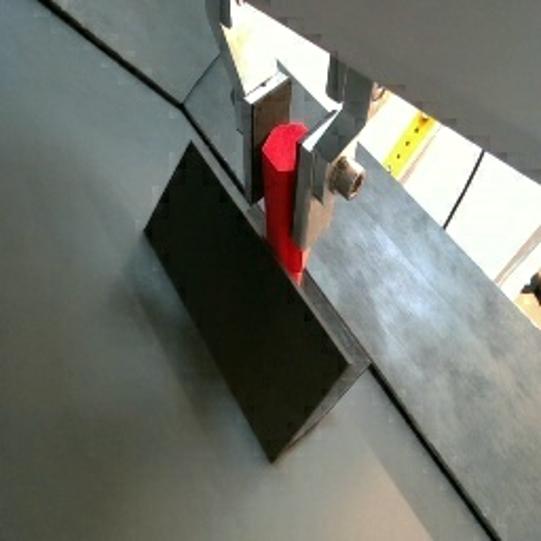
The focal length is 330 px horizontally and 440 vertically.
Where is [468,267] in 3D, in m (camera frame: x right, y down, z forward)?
(0.259, -0.005, 0.417)

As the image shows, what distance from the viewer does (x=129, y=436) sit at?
10.3cm

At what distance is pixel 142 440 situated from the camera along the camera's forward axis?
0.344ft

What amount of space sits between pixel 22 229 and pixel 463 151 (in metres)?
0.607

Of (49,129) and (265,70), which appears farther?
(49,129)

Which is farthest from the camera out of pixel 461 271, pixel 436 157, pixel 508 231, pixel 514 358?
pixel 436 157

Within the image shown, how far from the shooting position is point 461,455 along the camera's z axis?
1.028 ft

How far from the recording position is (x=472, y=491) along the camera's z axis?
300mm

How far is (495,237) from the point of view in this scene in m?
0.484

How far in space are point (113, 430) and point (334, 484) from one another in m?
0.116

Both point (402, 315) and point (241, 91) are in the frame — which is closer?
point (241, 91)

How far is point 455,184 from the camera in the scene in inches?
20.94

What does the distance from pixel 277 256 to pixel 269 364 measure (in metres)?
0.037

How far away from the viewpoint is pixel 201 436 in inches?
4.90

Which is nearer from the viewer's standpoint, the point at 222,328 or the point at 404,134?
the point at 222,328

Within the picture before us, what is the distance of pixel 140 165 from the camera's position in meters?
0.250

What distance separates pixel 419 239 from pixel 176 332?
371 mm

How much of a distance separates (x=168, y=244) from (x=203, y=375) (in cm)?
6.2

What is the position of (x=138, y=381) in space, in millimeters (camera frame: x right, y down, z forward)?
(-45, 29, 119)

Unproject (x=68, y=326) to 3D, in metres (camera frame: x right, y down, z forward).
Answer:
(-0.067, 0.014, 0.112)

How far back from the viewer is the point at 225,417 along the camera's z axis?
0.460ft

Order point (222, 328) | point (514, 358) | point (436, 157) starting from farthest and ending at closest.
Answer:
point (436, 157), point (514, 358), point (222, 328)

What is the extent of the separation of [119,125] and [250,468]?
0.233 metres
